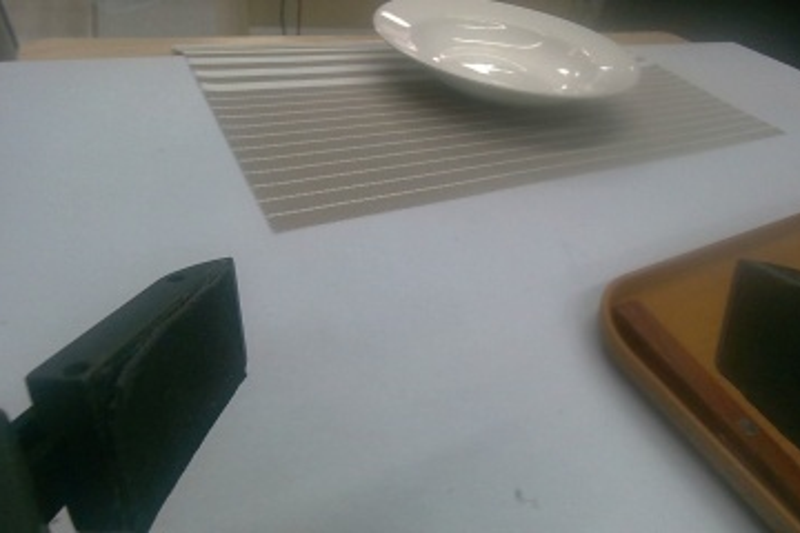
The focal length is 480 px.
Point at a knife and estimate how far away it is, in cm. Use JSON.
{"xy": [736, 427], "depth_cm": 16.3}
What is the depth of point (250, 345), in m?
0.174
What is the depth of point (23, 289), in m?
0.177
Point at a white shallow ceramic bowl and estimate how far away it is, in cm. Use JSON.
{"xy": [507, 52], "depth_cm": 42.8}
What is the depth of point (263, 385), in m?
0.164
